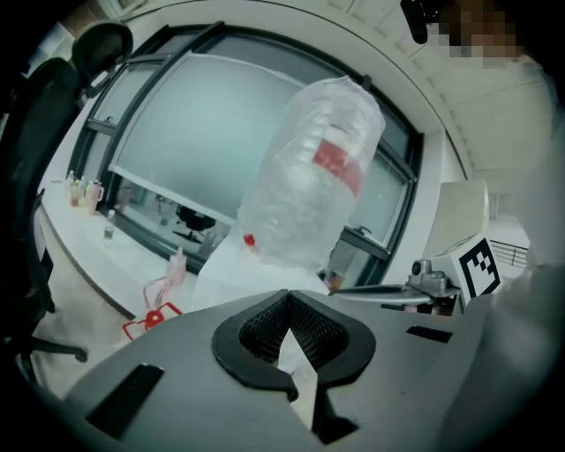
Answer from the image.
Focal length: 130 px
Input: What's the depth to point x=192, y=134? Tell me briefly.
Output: Point x=192, y=134 is at a depth of 680 mm.
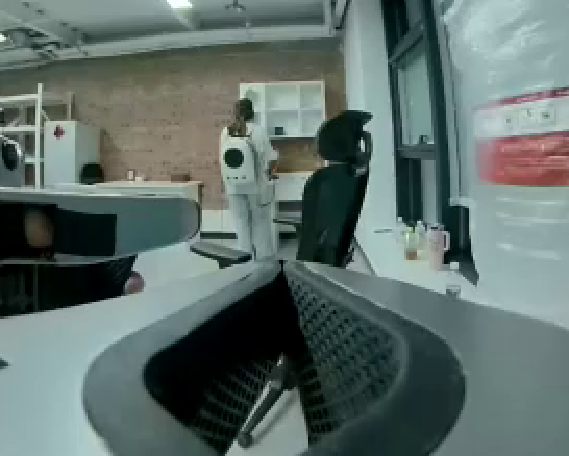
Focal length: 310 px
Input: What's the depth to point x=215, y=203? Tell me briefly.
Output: Point x=215, y=203 is at a depth of 3734 mm.
